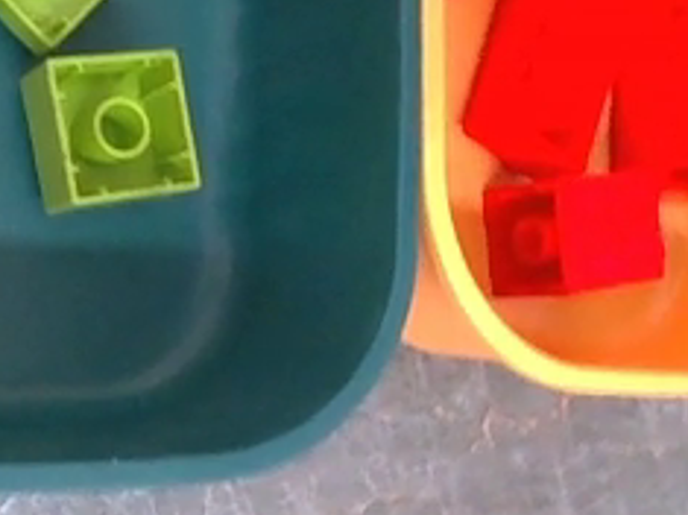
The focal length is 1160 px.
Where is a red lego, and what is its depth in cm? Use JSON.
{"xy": [578, 232], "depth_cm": 31.5}
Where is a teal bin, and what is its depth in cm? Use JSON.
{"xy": [180, 340], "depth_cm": 28.7}
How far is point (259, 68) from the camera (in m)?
0.29
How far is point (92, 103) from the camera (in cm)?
25.9
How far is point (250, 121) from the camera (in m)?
0.29
